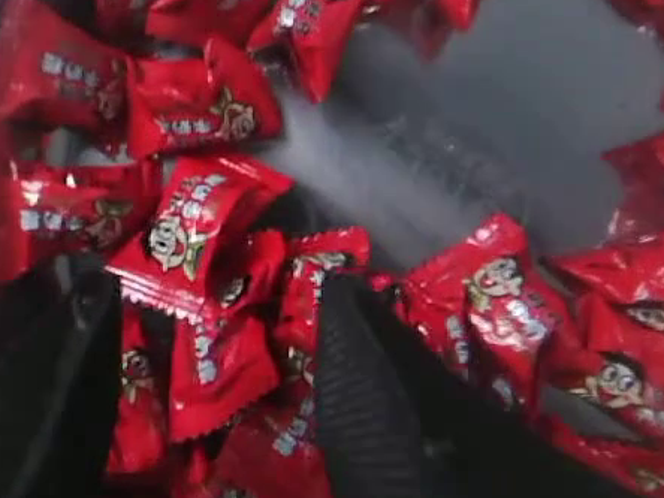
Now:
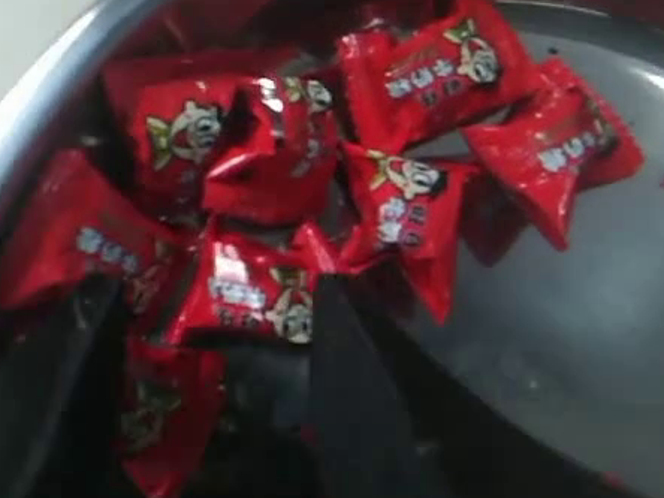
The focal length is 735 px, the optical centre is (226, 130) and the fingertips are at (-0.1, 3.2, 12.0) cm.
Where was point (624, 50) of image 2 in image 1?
out of view
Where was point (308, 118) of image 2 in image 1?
out of view
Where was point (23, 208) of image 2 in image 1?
out of view
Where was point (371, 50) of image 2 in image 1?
out of view
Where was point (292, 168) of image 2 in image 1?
[220, 2]
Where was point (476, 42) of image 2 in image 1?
out of view
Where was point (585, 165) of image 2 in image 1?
out of view
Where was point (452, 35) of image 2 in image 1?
out of view
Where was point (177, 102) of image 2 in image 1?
out of view
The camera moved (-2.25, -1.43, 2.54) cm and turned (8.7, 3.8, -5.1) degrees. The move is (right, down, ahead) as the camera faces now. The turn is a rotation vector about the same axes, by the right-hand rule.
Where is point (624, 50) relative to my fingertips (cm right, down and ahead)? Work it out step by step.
Same point in image 1: out of view, so can't triangulate
Estimated depth: about 17.7 cm
Right of the camera = (x - centre x) * depth / focal length = (624 - 226) * 17.7 / 735 = 9.6 cm
Down from the camera = (y - centre y) * depth / focal length = (50 - 130) * 17.7 / 735 = -1.9 cm
Offset = (right, down, depth) - fingertips = (9.6, -1.9, 17.7) - (-0.1, 3.2, 12.0) = (9.7, -5.1, 5.7) cm
Between the fingers? no
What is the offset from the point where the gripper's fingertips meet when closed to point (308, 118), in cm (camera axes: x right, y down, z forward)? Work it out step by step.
Same point in image 1: out of view, so can't triangulate
Estimated depth: about 14.5 cm
Right of the camera = (x - centre x) * depth / focal length = (308 - 226) * 14.5 / 735 = 1.6 cm
Down from the camera = (y - centre y) * depth / focal length = (118 - 130) * 14.5 / 735 = -0.2 cm
Offset = (right, down, depth) - fingertips = (1.6, -0.2, 14.5) - (-0.1, 3.2, 12.0) = (1.7, -3.4, 2.5) cm
Between the fingers? no
